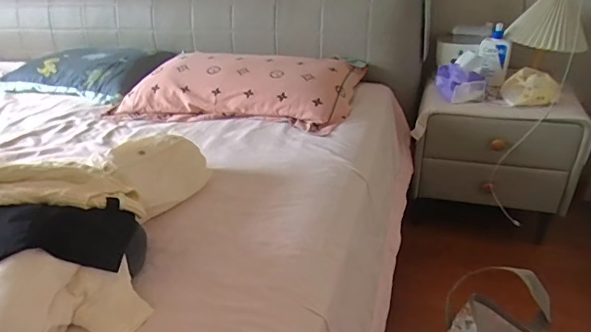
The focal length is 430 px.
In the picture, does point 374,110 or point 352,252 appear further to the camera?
point 374,110

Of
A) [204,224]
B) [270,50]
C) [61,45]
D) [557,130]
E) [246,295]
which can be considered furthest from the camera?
[61,45]

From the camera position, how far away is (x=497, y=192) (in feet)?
4.122

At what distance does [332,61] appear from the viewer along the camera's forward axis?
1.254 m

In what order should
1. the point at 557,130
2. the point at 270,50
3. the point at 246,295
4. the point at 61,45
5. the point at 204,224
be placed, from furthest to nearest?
the point at 61,45, the point at 270,50, the point at 557,130, the point at 204,224, the point at 246,295

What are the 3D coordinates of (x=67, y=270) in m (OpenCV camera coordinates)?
(-0.293, 0.135, 0.548)

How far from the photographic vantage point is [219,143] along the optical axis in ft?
3.510

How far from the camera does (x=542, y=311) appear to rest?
2.732 feet

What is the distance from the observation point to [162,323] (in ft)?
1.887

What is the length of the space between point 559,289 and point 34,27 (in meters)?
2.061

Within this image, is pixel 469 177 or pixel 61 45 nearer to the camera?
pixel 469 177

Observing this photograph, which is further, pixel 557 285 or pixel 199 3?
pixel 199 3

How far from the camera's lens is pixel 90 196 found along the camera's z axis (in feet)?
1.993

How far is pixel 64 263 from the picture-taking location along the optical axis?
545mm

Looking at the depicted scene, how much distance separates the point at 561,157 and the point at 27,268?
1224mm

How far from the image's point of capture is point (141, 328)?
0.568 m

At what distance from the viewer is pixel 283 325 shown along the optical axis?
0.574 meters

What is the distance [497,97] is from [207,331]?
0.987 metres

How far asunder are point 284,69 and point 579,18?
2.566ft

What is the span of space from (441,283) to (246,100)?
2.447ft

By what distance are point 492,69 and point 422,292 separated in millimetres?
664

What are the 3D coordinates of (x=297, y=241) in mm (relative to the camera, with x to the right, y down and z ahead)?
(4, 127, 713)

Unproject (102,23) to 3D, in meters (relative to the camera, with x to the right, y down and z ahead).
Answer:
(-0.719, -0.531, 1.587)
